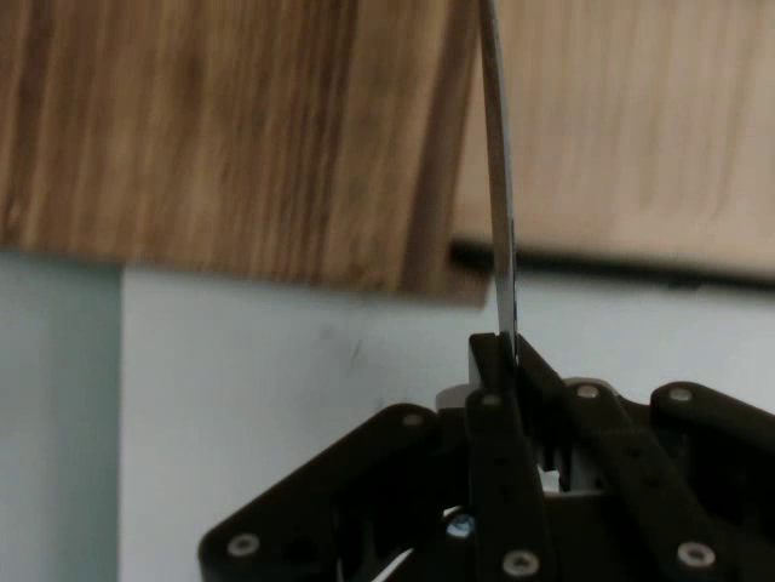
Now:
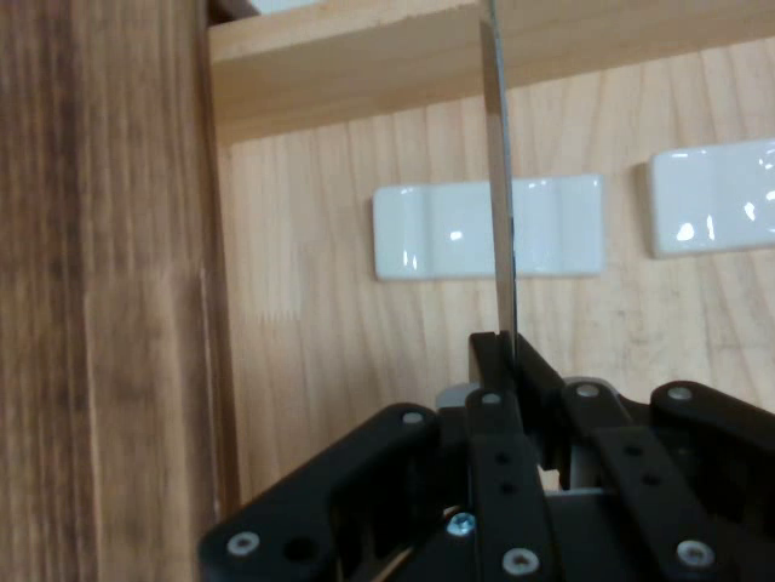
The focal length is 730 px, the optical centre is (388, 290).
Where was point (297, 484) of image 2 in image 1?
on the gripper
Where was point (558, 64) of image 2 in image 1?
out of view
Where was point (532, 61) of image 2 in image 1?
out of view
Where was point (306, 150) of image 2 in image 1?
out of view
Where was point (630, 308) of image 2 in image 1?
out of view
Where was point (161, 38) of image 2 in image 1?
out of view
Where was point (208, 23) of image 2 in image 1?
out of view
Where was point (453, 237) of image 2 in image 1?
out of view
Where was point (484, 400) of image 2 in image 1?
on the gripper
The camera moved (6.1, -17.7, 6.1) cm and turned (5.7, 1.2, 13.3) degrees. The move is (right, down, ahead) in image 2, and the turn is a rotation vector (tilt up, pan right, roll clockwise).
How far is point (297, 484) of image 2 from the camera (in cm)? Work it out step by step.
Same point in image 1: it moves with the camera, so can't triangulate
Depth by eye ~ 12.1 cm
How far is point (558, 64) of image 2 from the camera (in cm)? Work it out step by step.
Same point in image 1: out of view, so can't triangulate
Depth by eye ~ 32.5 cm
